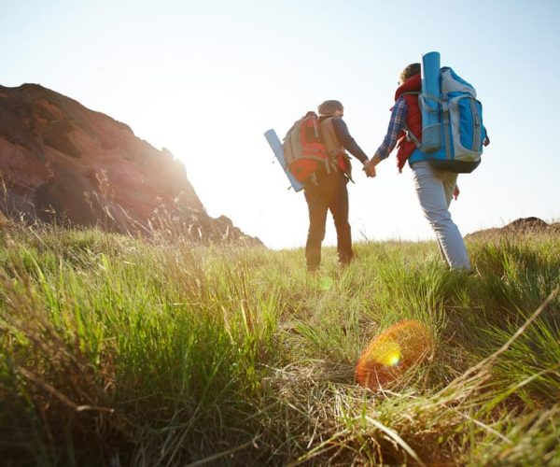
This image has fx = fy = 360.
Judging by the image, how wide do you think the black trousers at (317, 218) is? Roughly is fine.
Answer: 0.4 m
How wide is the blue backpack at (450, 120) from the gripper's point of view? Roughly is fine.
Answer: 0.4 m
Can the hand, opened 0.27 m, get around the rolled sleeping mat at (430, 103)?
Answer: yes
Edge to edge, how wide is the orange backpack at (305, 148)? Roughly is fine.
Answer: 0.4 m
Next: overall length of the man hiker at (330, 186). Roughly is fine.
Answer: 1.6 m
